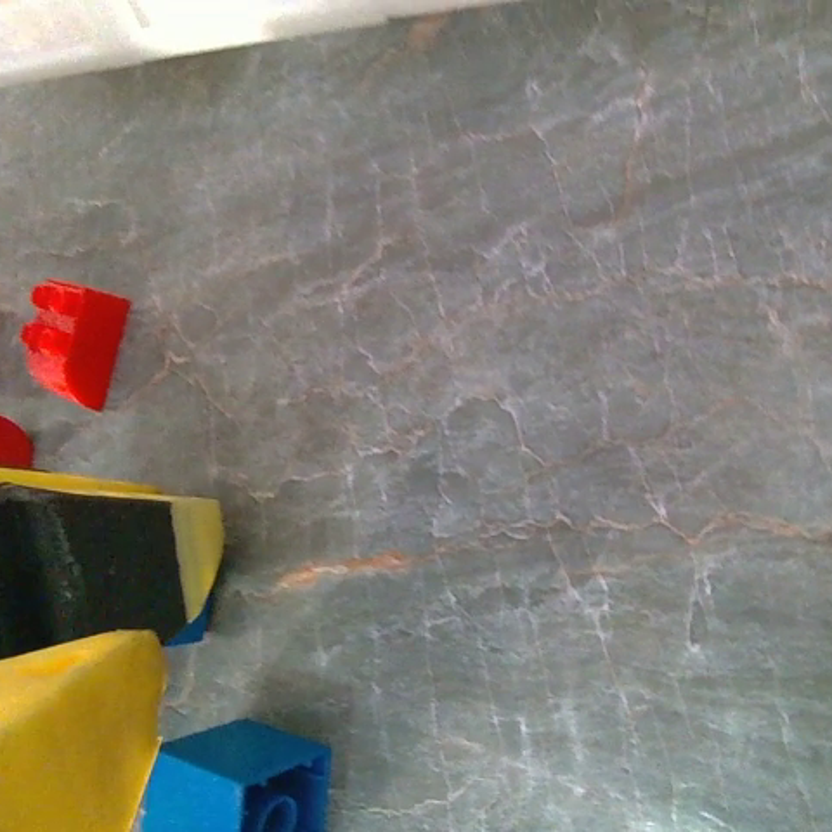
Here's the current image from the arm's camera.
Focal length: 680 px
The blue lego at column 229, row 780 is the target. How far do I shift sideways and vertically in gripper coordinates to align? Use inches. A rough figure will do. 3 in to the left / 3 in down
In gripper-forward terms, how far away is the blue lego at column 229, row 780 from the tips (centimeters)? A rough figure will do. 4 cm
